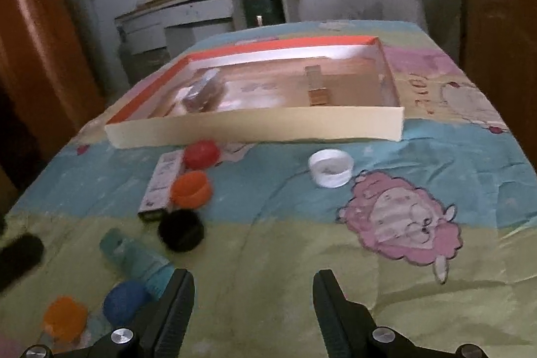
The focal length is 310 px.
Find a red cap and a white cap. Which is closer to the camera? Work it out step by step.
Red cap: pixel (201, 154), depth ≈ 25.4 cm
White cap: pixel (329, 167), depth ≈ 21.1 cm
Compare the depths: 21.1 < 25.4
Answer: white cap
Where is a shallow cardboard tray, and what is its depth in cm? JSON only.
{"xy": [262, 129], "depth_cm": 25.5}
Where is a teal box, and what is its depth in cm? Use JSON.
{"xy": [136, 257], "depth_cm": 17.9}
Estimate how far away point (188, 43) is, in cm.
198.0
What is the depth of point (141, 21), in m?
1.719
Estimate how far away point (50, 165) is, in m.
0.336
